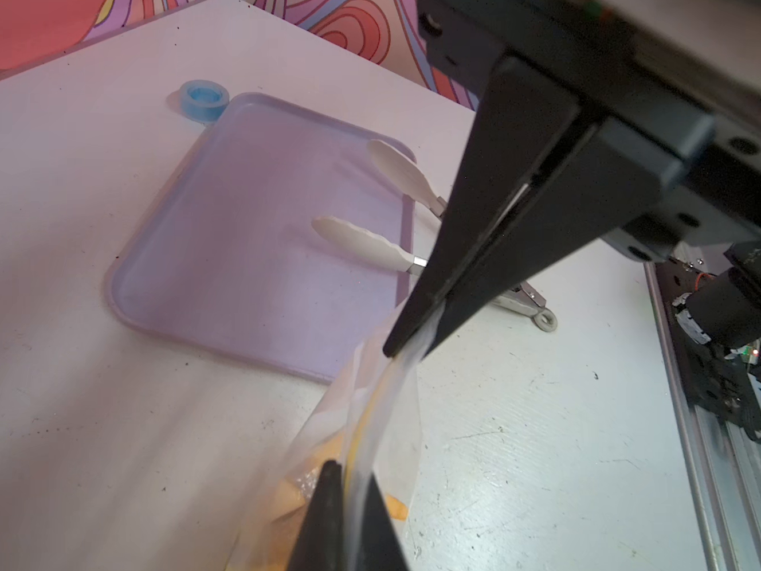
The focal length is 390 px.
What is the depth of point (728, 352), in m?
0.388
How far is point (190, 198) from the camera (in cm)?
35.0
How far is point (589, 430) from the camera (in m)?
0.311
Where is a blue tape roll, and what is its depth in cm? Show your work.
Position in the image: (206, 99)
Edge pixels: (180, 100), (228, 100)
Size in the image = 228 − 180 = 48 px
Actual size ≈ 5.1 cm
Distance from the camera = focal length × actual size / size in the image = 390 × 5.1 / 48 = 41.4 cm
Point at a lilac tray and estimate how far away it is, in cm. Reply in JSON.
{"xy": [229, 278], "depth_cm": 30.9}
